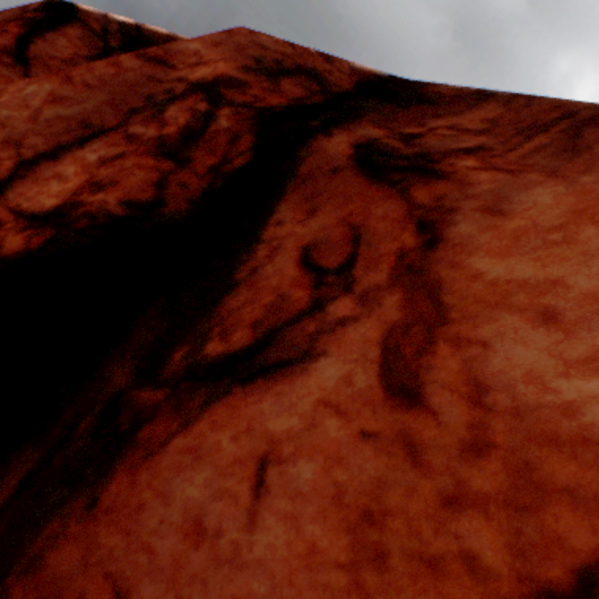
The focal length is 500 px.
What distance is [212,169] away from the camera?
16.7 ft

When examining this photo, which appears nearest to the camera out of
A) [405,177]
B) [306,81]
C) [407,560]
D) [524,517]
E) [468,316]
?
[524,517]

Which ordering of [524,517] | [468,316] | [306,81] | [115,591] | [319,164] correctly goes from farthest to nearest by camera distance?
[306,81], [319,164], [115,591], [468,316], [524,517]

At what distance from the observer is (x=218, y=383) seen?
416 cm

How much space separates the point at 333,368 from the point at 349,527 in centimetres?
114

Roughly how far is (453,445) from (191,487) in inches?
77.4

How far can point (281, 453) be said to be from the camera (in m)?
3.42

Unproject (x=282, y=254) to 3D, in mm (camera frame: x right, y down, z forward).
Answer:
(-125, -383, 4677)

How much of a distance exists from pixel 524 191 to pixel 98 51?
5.65m

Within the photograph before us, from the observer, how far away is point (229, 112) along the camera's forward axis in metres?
5.01

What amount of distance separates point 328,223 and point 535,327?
6.99ft

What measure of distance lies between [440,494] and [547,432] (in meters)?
0.70

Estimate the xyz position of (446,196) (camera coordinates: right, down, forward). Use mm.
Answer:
(1198, -814, 4058)

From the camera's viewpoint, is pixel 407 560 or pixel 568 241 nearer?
pixel 407 560

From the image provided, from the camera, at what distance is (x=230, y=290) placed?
4782 mm

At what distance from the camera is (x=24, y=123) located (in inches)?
220

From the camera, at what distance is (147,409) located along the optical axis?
14.6 ft

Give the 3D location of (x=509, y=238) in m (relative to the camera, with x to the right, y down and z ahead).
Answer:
(1.53, -0.43, 3.57)

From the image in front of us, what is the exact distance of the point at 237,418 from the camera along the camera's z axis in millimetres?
3832

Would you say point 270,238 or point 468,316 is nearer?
point 468,316

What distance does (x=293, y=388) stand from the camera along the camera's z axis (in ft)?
12.1

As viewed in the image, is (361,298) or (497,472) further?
(361,298)

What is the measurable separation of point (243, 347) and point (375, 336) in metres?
1.21
